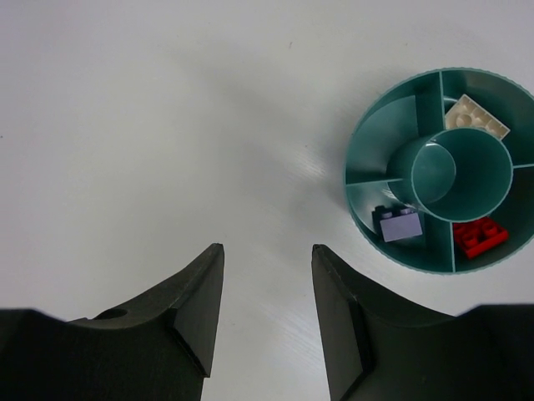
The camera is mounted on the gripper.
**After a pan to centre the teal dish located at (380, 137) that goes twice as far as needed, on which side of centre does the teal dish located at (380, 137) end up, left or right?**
Left.

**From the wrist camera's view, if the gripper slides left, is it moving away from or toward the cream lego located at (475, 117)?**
Away from.

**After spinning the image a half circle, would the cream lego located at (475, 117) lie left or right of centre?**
Left.

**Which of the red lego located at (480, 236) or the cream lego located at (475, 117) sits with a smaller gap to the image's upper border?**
The cream lego.

